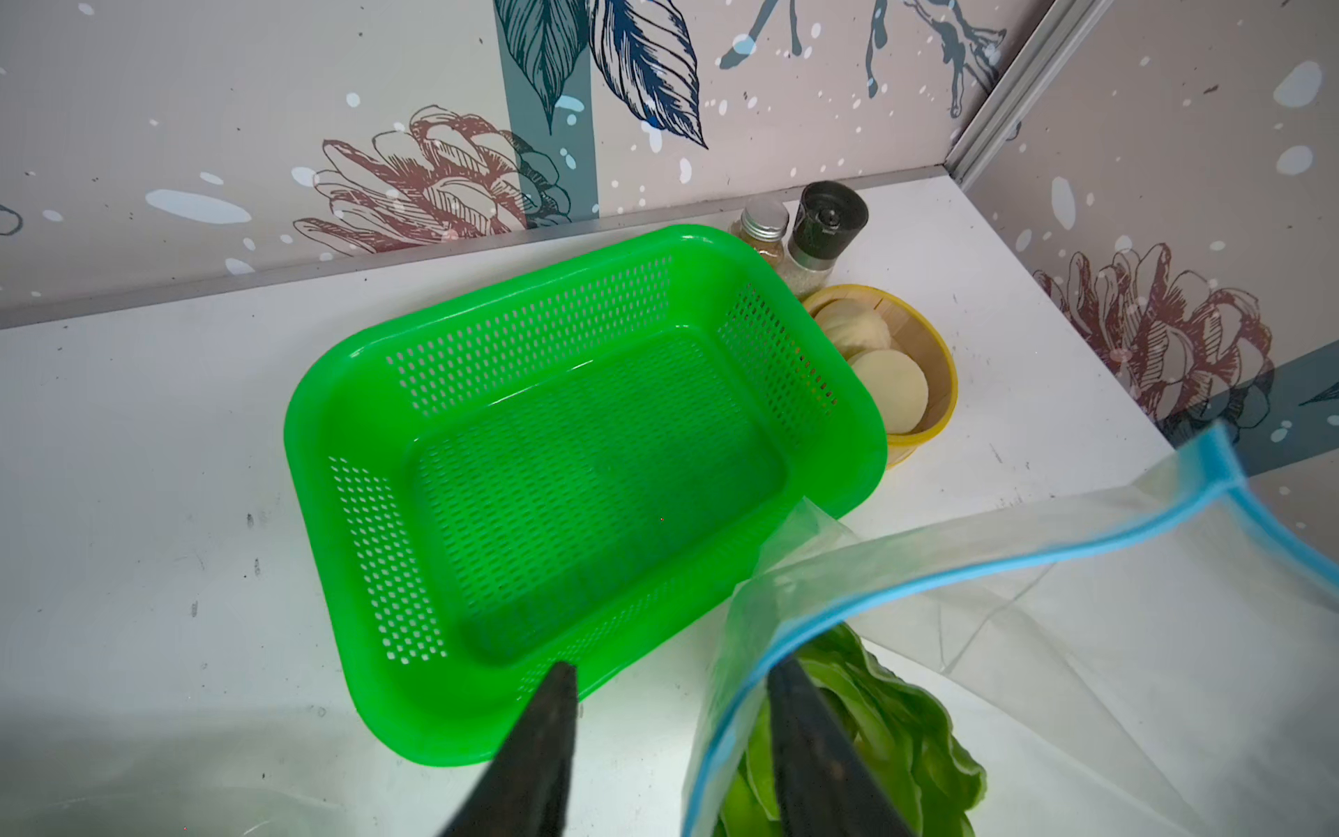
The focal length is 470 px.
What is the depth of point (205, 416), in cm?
38.4
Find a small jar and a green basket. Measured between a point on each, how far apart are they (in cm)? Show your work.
Small jar: at (760, 224), depth ≈ 41.4 cm
Green basket: at (555, 446), depth ≈ 41.2 cm
Difference across the image ≈ 25.6 cm
Depth difference = 41.4 - 41.2 = 0.2 cm
Distance = √(difference across the image² + depth difference²) = √(25.6² + 0.2²) = 25.6 cm
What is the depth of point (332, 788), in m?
0.294
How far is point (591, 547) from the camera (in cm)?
38.0
